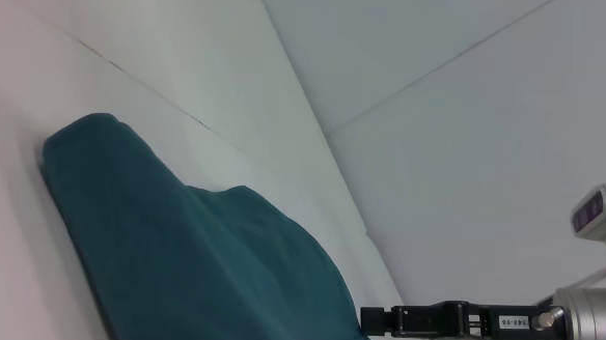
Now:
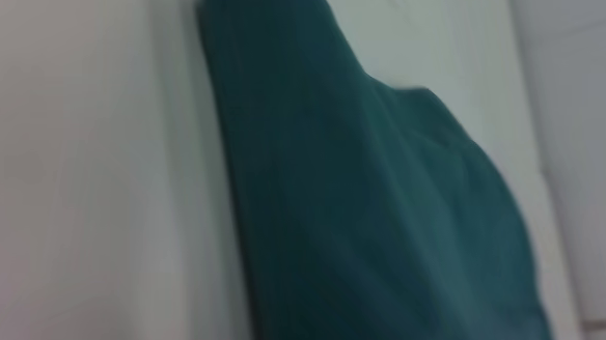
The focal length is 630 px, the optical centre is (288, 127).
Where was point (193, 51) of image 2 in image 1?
[43, 199]
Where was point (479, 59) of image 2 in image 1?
[289, 153]
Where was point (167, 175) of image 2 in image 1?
[42, 295]
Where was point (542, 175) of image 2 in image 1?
[369, 238]
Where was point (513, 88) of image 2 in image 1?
[325, 171]
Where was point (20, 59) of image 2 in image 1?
out of view
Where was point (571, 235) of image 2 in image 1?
[405, 282]
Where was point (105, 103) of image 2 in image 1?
out of view
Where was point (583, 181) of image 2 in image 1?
[401, 234]
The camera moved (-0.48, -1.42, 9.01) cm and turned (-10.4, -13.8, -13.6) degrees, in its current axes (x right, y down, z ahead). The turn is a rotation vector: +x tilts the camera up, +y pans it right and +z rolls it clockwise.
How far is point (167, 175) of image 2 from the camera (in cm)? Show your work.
Same point in image 1: (42, 295)
Lens distortion: small
With the camera's turn undone = (42, 295) rotated by (10.4, 13.8, 13.6) degrees = (191, 131)
Parallax in y = 131 − 175 = -44 px
Pixels from centre = 131 − 127 = 4 px
Depth = (focal length × move down − pixels from centre × move ahead) / parallax = (630 × (-1.42) − 4 × 9.01) / (-44) = (-894.6 − 36.04) / (-44) = -930.64 / (-44) = 21.2 cm
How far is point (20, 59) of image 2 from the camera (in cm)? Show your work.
Same point in image 1: out of view, so can't triangulate
Estimated depth ≈ 16.8 cm
